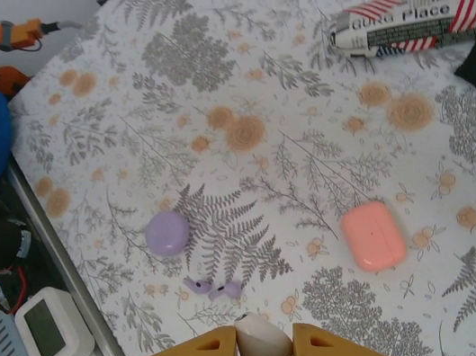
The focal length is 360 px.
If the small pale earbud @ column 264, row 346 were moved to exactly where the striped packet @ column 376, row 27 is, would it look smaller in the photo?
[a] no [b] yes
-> b
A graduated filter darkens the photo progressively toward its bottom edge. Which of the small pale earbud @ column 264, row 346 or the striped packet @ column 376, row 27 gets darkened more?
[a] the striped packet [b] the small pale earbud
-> b
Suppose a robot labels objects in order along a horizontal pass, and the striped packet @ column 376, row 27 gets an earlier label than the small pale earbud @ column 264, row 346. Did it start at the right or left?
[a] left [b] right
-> b
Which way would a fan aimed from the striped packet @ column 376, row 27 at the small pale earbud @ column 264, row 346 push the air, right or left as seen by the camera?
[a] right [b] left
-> b
